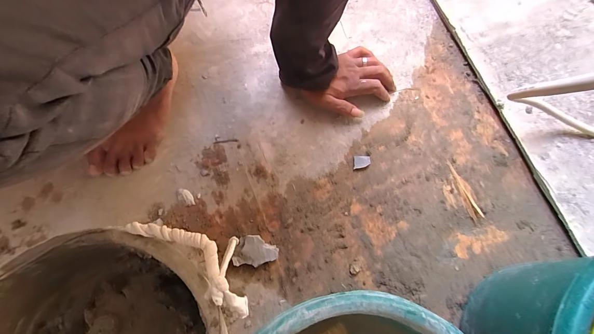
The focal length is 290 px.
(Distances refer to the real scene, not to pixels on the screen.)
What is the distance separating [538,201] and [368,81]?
0.32 meters

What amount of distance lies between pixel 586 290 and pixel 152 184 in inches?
19.94

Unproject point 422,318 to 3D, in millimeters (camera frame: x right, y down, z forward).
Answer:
(110, 133, 255)

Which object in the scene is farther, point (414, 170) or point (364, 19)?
point (364, 19)

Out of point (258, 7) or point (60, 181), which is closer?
point (60, 181)

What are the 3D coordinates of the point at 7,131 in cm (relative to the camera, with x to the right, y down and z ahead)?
(-14.0, -1.7, 14.0)

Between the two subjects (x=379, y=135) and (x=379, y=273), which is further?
(x=379, y=135)

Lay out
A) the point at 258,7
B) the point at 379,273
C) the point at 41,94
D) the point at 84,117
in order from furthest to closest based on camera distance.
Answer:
the point at 258,7 > the point at 379,273 > the point at 84,117 > the point at 41,94

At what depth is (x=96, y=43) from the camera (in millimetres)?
180

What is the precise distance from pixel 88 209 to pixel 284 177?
0.996 feet

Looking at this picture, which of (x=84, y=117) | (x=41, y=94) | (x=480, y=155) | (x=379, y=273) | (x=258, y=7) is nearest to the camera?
(x=41, y=94)

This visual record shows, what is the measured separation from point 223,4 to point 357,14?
24.9 centimetres

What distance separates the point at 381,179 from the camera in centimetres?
45.5

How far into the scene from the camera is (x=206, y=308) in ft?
0.85

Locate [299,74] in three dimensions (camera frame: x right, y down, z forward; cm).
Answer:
(0.4, -13.5, 42.5)

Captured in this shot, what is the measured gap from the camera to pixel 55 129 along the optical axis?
0.17 meters

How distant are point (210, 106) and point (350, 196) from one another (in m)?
0.28

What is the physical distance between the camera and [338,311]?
0.839ft

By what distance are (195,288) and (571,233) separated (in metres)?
0.53

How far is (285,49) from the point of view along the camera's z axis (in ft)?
1.31

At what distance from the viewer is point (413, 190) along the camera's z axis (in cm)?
45.5

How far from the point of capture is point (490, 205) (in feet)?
1.46

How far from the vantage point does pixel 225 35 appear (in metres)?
0.52
